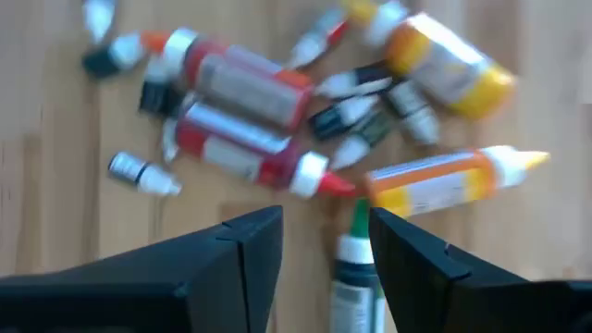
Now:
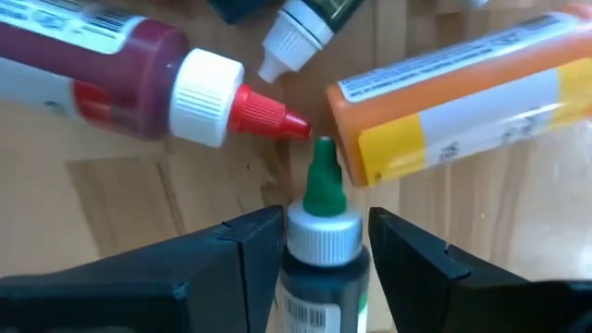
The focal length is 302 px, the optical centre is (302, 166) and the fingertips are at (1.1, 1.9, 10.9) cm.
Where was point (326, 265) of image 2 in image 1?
[359, 263]
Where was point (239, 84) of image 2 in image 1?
[326, 169]
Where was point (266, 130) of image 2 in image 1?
[334, 192]
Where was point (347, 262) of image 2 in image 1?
[370, 261]
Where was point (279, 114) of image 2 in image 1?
[340, 183]
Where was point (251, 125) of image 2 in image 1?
[328, 188]
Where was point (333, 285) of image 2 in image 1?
[364, 276]
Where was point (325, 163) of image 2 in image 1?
[360, 210]
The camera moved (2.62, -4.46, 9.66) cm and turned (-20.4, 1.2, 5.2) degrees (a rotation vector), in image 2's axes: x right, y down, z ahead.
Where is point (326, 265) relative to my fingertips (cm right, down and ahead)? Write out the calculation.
Match in image 1: (359, 263)
Lens distortion: small
Corrected for the turn = (359, 263) rotated by (20.4, -1.2, -5.2) degrees = (353, 147)
Disparity in y = 147 - 265 = -118 px
Pixels from centre = 147 - 166 = -19 px
Depth = (focal length * move down - pixels from centre * move ahead) / disparity = (302 * (-4.46) - (-19) * 9.66) / (-118) = (-1346.92 - (-183.54)) / (-118) = -1163.38 / (-118) = 9.9 cm
Right of the camera = (x - centre x) * depth / focal length = (326 - 302) * 9.9 / 302 = 0.8 cm
Down from the camera = (y - centre y) * depth / focal length = (265 - 166) * 9.9 / 302 = 3.2 cm
From the fingertips = (right, down, depth) - fingertips = (0.8, 3.2, 9.9) - (1.1, 1.9, 10.9) = (-0.3, 1.3, -1.0) cm
Is that point where the fingertips would close? yes
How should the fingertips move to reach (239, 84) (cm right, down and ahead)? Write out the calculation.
Match in image 1: (326, 169)
Lens distortion: small
Corrected for the turn = (326, 169) rotated by (20.4, -1.2, -5.2) degrees = (316, 55)
Disparity in x = 316 - 239 = 77 px
Pixels from centre = 316 - 302 = 14 px
Depth = (focal length * move right - pixels from centre * move ahead) / disparity = (302 * 2.62 - 14 * 9.66) / 77 = (791.24 - 135.24) / 77 = 656 / 77 = 8.5 cm
Right of the camera = (x - centre x) * depth / focal length = (239 - 302) * 8.5 / 302 = -1.8 cm
Down from the camera = (y - centre y) * depth / focal length = (84 - 166) * 8.5 / 302 = -2.3 cm
From the fingertips = (right, down, depth) - fingertips = (-1.8, -2.3, 8.5) - (1.1, 1.9, 10.9) = (-2.9, -4.2, -2.4) cm
Is that point where the fingertips would close? no
